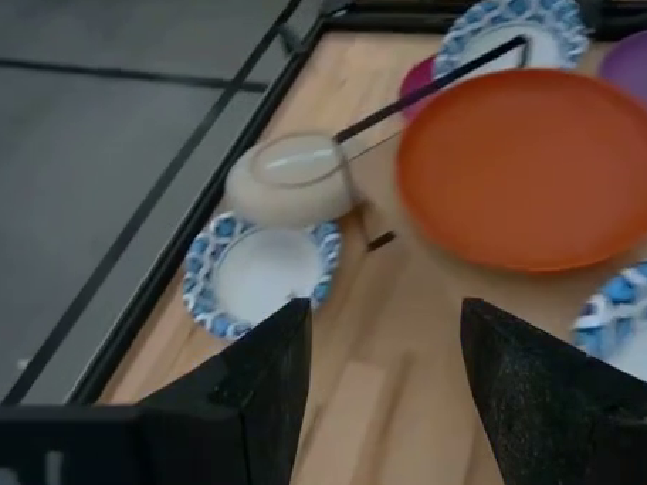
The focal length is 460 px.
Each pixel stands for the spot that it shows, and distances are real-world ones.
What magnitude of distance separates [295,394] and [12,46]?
4151 mm

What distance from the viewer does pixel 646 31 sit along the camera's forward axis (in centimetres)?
58.1

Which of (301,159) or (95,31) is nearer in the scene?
(301,159)

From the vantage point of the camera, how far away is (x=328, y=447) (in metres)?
0.426

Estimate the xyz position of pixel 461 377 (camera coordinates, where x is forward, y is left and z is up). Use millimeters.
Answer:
(432, -133, -130)

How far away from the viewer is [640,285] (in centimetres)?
24.3

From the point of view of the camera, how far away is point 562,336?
28.8 centimetres

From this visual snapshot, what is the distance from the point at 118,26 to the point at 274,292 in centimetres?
336.7

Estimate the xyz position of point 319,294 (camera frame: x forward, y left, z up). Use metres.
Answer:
(0.468, 0.003, -0.053)

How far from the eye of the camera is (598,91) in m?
0.355

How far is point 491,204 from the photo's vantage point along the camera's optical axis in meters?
0.345

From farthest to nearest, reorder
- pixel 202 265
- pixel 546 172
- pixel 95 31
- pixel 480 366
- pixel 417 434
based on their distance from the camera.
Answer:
pixel 95 31
pixel 202 265
pixel 417 434
pixel 546 172
pixel 480 366

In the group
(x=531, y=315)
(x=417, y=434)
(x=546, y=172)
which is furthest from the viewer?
(x=417, y=434)

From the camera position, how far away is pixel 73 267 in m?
1.954

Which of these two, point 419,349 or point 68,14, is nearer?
point 419,349

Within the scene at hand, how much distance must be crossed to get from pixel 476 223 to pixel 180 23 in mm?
3214

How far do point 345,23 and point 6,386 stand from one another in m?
1.688

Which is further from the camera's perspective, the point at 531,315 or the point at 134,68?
the point at 134,68

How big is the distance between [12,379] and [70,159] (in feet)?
3.876

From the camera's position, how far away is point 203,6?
3.114 metres

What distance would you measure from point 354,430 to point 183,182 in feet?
6.111

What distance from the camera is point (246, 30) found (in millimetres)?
2818

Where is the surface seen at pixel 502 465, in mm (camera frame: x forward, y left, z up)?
(83, -33, -42)
